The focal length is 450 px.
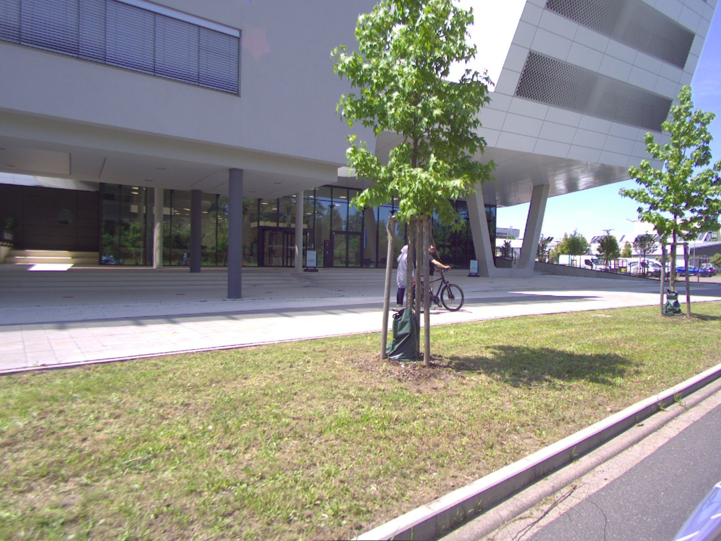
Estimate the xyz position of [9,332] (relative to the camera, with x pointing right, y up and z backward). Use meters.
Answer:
(-5.70, -0.96, -7.43)

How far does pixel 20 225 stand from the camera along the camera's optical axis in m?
27.2

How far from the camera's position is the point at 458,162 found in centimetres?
541

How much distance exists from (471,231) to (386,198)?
26.4 meters

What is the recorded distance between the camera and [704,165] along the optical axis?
10.9 metres

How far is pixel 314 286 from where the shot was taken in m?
20.9

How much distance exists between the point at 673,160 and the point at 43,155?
56.5 feet

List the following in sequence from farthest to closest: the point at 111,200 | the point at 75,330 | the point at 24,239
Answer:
the point at 111,200 > the point at 24,239 > the point at 75,330

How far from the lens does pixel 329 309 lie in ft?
37.8

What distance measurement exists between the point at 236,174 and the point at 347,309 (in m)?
6.46

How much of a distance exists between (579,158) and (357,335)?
24272 millimetres

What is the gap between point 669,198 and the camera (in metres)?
10.7

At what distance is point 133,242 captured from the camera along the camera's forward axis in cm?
2628

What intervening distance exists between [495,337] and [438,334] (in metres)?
0.98

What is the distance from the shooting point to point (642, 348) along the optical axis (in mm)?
7090

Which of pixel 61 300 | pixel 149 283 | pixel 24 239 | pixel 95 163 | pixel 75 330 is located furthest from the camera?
pixel 24 239

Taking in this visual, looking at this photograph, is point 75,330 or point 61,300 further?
point 61,300

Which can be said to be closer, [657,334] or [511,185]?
[657,334]

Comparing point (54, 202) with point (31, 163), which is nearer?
point (31, 163)

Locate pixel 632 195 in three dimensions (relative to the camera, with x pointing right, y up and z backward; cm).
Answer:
(727, 193, -1177)

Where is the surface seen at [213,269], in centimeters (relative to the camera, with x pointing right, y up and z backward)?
(-786, 5, -2425)

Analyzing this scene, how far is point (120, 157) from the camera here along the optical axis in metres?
13.7

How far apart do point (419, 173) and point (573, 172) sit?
94.4 feet
